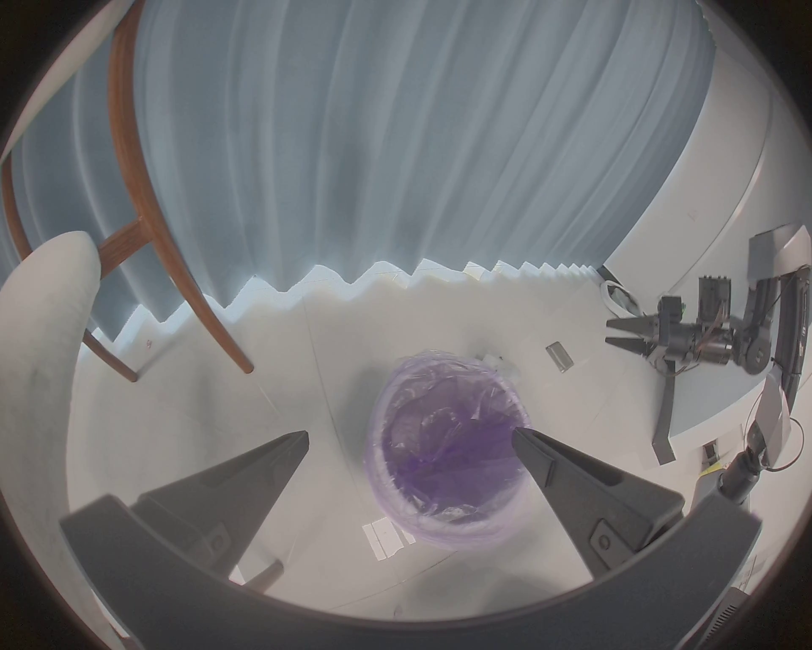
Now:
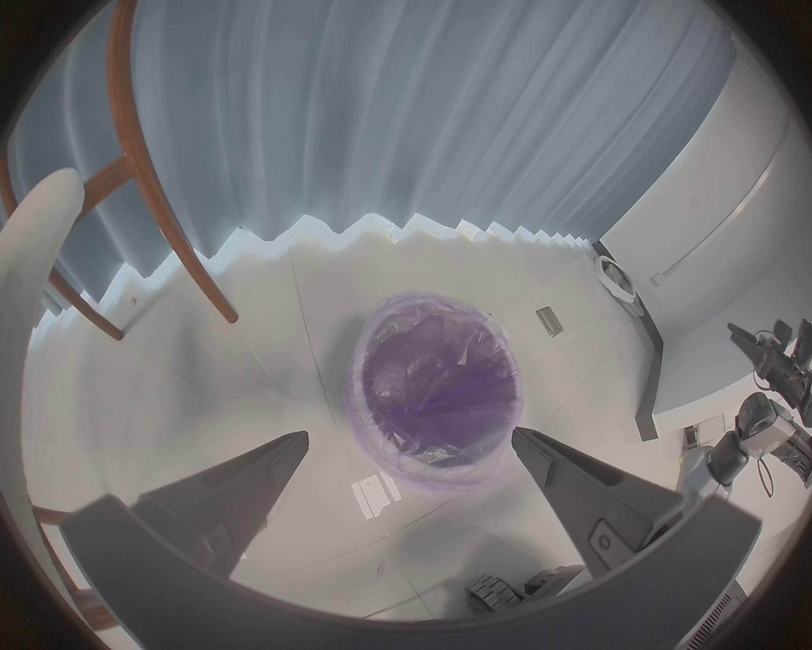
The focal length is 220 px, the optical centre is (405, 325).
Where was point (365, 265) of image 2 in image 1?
[376, 313]
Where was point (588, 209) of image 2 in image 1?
[590, 238]
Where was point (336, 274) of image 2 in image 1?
[348, 323]
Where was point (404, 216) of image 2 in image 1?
[412, 262]
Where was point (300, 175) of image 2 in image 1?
[312, 227]
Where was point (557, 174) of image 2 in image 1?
[558, 209]
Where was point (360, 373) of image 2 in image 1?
[380, 440]
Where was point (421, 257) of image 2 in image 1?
[430, 303]
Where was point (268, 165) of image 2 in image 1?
[281, 221]
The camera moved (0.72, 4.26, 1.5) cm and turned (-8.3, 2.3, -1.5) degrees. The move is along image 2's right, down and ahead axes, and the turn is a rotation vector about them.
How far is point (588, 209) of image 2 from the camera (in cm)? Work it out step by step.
Same point in image 1: (590, 238)
Lens distortion: too large to triangulate
Estimated depth: about 100.3 cm
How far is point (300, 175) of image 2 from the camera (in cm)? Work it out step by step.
Same point in image 1: (312, 227)
Lens distortion: too large to triangulate
Estimated depth: about 46.3 cm
